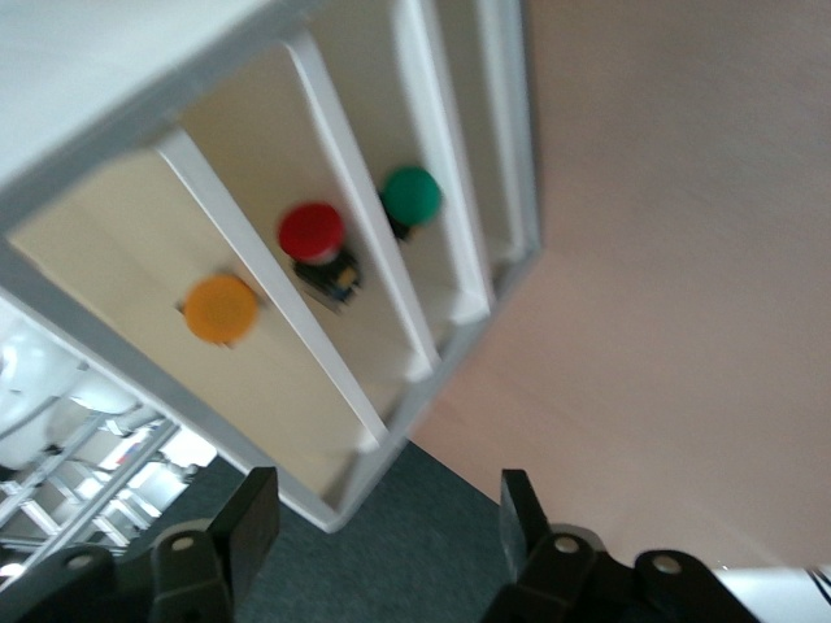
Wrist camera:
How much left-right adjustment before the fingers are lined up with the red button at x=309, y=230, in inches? left: 2.1 in
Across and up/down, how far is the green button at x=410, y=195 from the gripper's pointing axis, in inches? right: 0.2 in, up: 5.0 in
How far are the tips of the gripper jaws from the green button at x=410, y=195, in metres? approx. 0.213 m
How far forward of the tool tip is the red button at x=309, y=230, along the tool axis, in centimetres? approx. 13.7 cm
